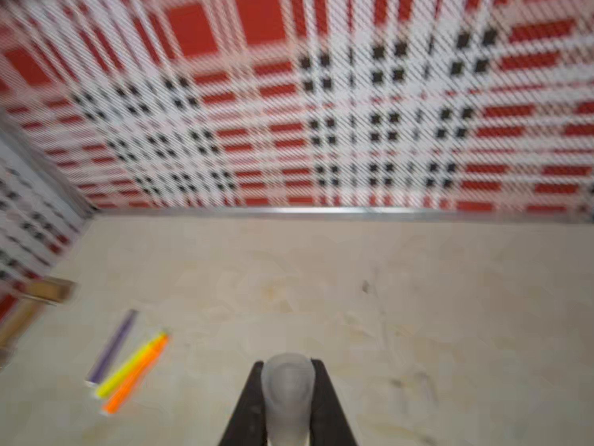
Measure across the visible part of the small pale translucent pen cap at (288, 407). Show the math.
Real size ≈ 1.2 cm
Edges: (265, 407), (310, 407)
Size in the image = 310 - 265 = 45 px
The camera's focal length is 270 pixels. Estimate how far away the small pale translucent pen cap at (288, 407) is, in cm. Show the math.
Distance from the camera = focal length * real size / size in the image = 270 * 1.2 / 45 = 7.2 cm
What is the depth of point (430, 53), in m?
0.38
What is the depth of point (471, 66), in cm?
38.3
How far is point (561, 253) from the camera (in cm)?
43.1
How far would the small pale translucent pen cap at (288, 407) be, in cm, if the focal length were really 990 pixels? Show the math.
Distance from the camera = focal length * real size / size in the image = 990 * 1.2 / 45 = 26.4 cm
